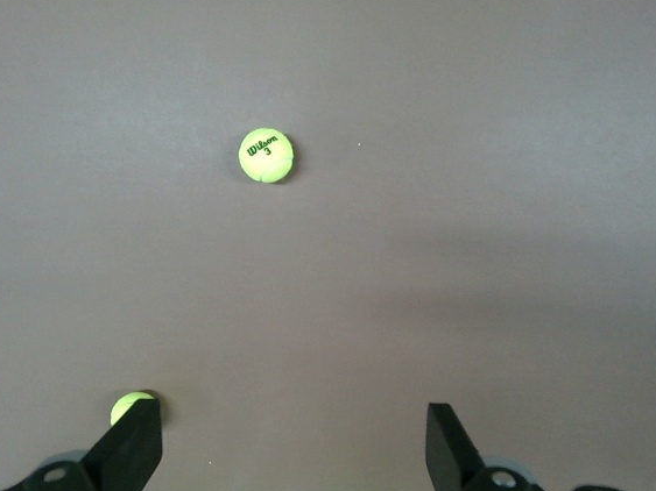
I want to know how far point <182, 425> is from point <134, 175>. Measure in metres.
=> About 0.38 m.
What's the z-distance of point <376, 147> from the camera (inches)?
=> I'd estimate 24 in.
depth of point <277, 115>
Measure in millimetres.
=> Roughly 613 mm from the viewpoint.
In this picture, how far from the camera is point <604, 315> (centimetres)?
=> Maybe 65 cm.
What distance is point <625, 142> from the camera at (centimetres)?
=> It's roughly 61 cm from the lens.
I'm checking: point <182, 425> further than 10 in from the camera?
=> Yes
